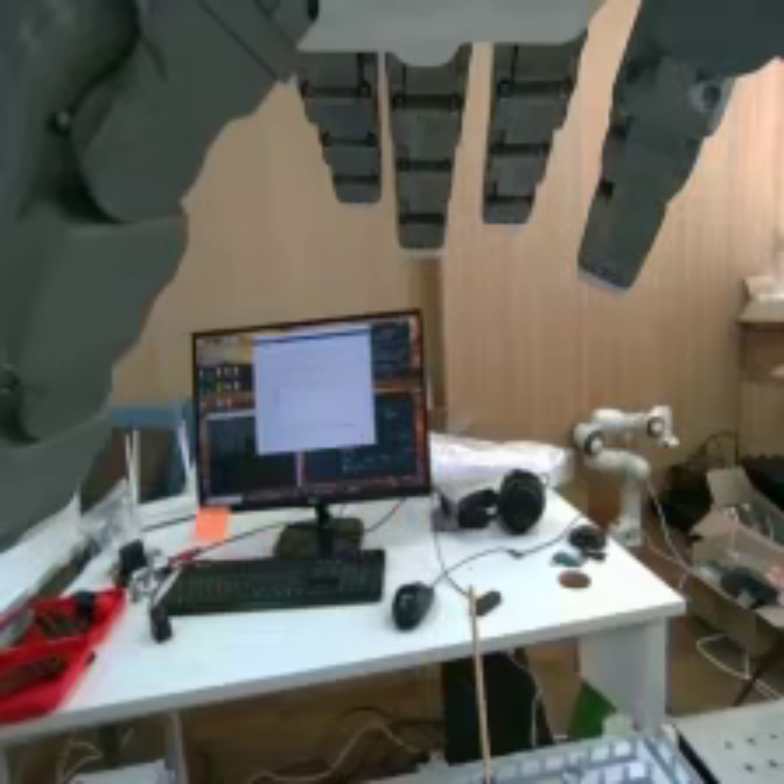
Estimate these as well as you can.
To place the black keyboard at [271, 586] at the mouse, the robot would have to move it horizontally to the right in the image.
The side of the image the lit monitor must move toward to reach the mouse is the right.
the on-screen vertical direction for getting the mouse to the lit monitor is up
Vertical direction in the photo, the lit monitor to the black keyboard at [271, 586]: down.
